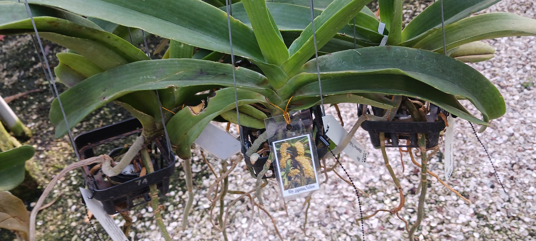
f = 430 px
[request] Depth of the black plastic pot seen at 131,182 from the viewer?
[reply] Approx. 0.494 m
[request] Depth of the metal hanging wire seen at 158,96 from the viewer?
[reply] Approx. 0.516 m
[request] Depth of the printed photo tag seen at 296,165 from the viewer?
[reply] Approx. 0.490 m
[request] Depth of the green orchid leaf seen at 149,81 from the viewer?
[reply] Approx. 0.484 m
[request] Depth of the plant tag seen at 294,154 from the viewer?
[reply] Approx. 0.490 m
